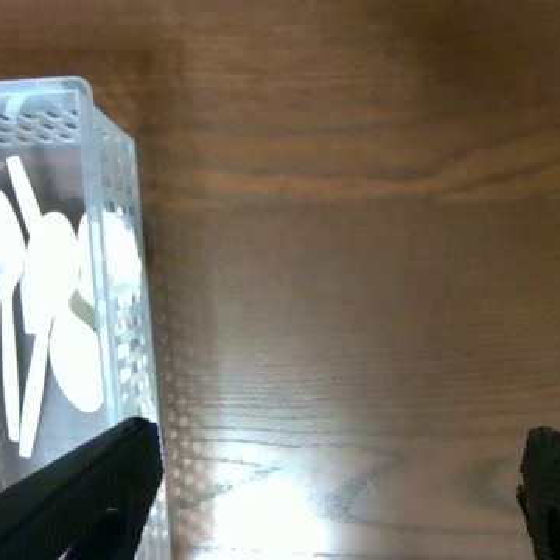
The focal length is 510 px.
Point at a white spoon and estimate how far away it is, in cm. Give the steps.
Position in the image: (53, 259)
Endpoints: (28, 457), (58, 211)
Apparent span = sqrt((58 - 28)^2 + (457 - 211)^2) = 248 px
Real span: about 16.8 cm
Depth = focal length * real span / apparent span = 510 * 16.8 / 248 = 34.5 cm
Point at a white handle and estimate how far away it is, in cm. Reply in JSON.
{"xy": [8, 336], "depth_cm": 33.2}
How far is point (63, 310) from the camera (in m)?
0.326
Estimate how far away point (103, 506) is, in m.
0.076
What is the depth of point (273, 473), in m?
0.352
